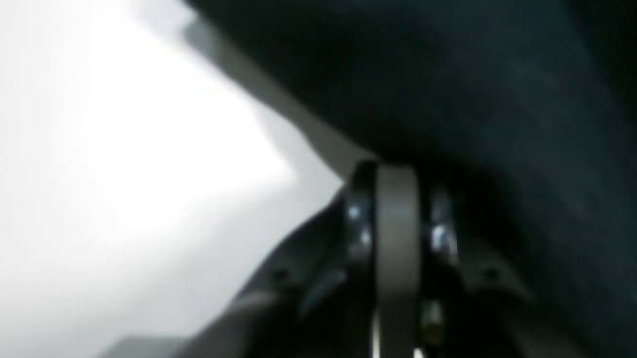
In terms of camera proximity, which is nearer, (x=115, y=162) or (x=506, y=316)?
(x=506, y=316)

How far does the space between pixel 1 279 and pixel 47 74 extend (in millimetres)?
44

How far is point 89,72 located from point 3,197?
31 mm

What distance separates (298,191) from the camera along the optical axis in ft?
0.421

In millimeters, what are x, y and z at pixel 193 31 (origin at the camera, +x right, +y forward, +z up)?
(-27, 125, 33)

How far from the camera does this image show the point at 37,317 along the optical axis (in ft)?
0.388

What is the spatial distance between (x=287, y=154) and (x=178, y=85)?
29 mm

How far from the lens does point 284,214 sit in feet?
0.421

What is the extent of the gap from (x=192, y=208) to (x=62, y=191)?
2.7 cm

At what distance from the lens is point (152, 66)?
12.3 cm

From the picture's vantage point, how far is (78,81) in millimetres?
121

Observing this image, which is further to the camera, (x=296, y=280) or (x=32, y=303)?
(x=32, y=303)

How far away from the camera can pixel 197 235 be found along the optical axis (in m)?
0.125

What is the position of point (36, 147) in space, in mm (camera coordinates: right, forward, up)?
(-58, 119, 6)

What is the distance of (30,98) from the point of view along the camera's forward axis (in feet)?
0.391

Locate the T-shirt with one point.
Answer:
(581, 89)

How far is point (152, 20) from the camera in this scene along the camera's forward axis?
0.405ft

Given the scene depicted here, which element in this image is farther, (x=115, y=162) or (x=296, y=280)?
(x=115, y=162)
